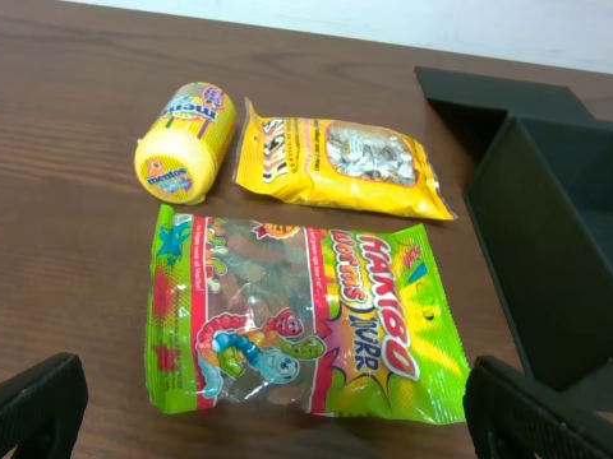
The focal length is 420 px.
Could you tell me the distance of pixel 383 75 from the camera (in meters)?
0.501

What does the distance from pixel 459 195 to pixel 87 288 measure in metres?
0.299

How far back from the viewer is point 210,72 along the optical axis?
0.448 meters

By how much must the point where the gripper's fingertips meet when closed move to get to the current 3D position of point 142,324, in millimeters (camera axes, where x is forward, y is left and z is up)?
(141, 88, -22)

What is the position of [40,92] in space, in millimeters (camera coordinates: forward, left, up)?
(375, 255, 132)

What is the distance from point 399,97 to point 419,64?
10.0cm

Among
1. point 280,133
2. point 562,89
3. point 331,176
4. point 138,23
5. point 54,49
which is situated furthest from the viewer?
point 562,89

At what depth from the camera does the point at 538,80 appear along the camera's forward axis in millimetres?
559

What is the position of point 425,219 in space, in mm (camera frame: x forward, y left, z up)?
(338, -94, 8)

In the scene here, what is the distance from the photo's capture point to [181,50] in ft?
1.554

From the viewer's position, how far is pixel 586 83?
57.6 centimetres

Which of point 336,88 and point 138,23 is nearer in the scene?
point 336,88

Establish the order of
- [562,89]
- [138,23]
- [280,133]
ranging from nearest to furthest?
[280,133] → [138,23] → [562,89]

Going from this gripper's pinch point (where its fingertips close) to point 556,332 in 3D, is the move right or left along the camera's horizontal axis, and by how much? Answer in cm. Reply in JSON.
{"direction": "right", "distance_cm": 14.8}

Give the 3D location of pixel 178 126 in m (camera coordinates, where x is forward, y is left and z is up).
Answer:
(0.275, 0.087, 0.070)

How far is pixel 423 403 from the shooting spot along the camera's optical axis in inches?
8.32

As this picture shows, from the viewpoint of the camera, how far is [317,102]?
437mm

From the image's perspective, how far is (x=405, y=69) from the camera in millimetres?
524

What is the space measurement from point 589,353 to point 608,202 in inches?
8.04

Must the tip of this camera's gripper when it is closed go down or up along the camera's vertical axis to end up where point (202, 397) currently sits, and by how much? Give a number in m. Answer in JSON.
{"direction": "down", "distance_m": 0.046}

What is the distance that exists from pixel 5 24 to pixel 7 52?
74mm

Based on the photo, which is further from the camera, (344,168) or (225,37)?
(225,37)

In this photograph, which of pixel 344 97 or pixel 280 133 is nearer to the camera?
pixel 280 133

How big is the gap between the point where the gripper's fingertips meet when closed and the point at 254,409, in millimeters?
136

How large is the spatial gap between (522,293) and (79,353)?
0.885 feet

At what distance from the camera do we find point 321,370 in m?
0.210

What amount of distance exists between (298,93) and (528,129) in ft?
0.738
